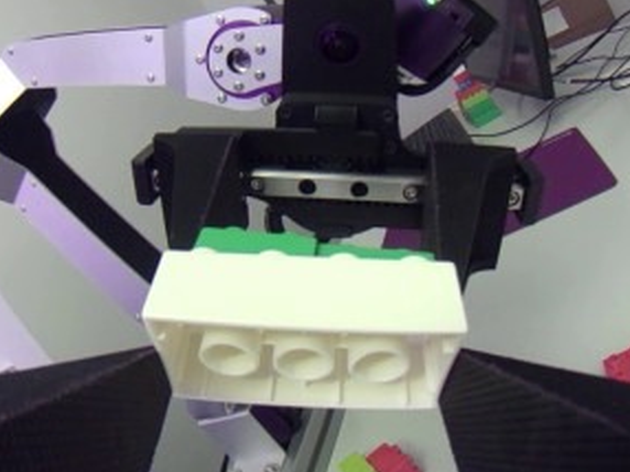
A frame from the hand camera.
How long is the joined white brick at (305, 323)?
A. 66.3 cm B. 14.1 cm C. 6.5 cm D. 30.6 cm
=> C
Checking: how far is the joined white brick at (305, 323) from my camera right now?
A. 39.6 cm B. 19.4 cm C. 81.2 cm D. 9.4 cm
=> D
